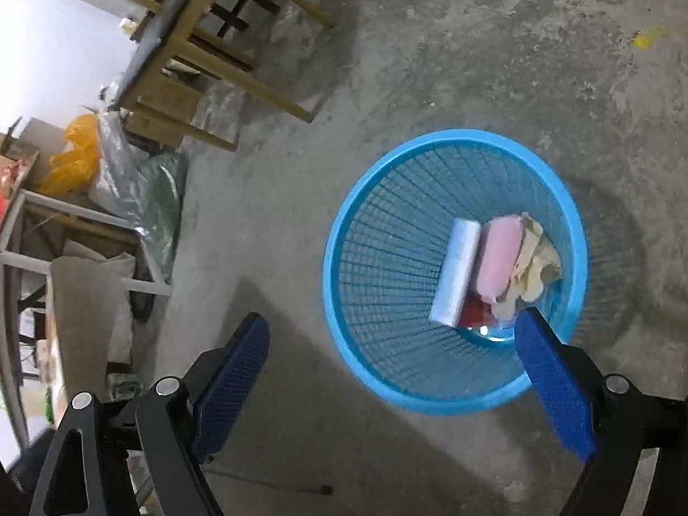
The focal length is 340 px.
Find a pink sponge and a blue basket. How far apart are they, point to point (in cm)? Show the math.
Pink sponge: pixel (502, 235), depth ≈ 36.6 cm
Blue basket: pixel (388, 240), depth ≈ 39.5 cm
Offset across the image ≈ 12.7 cm
Depth offset = 39.5 − 36.6 = 2.9 cm
Straight-line distance = √(offset across the image² + depth offset²) = √(12.7² + 2.9²) = 13.0 cm
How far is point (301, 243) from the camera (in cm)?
68.7
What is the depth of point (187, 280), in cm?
97.8
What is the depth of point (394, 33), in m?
0.684
